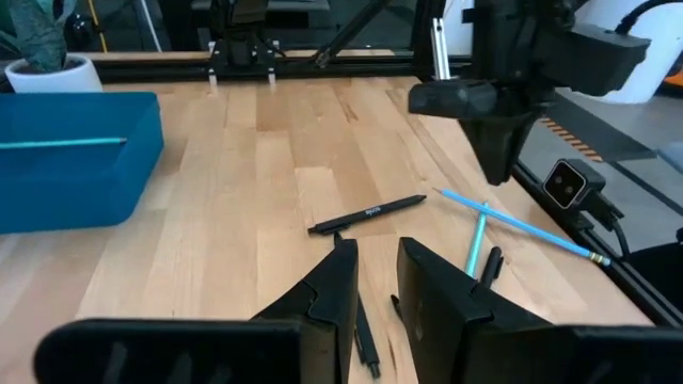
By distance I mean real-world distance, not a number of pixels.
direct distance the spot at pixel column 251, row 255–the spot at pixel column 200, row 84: 44cm.
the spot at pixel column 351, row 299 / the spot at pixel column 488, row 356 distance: 4cm.
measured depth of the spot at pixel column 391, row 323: 28cm.
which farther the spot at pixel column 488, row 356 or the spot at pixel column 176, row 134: The spot at pixel column 176, row 134.
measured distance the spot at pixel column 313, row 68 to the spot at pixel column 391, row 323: 54cm.
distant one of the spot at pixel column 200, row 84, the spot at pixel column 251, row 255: The spot at pixel column 200, row 84.
